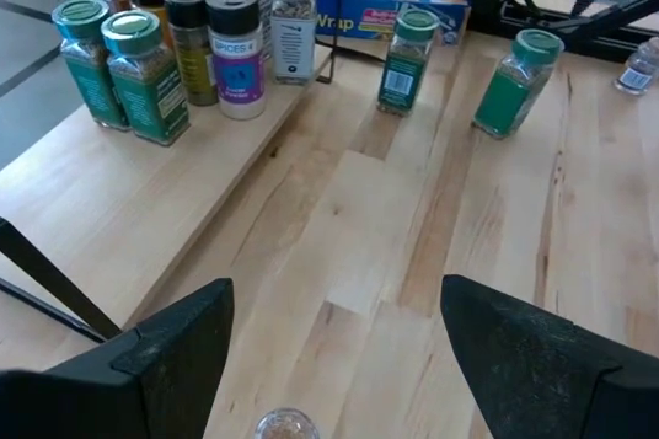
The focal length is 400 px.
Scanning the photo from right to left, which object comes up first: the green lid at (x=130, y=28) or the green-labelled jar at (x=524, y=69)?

the green-labelled jar

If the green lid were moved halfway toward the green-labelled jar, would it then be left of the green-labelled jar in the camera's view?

yes

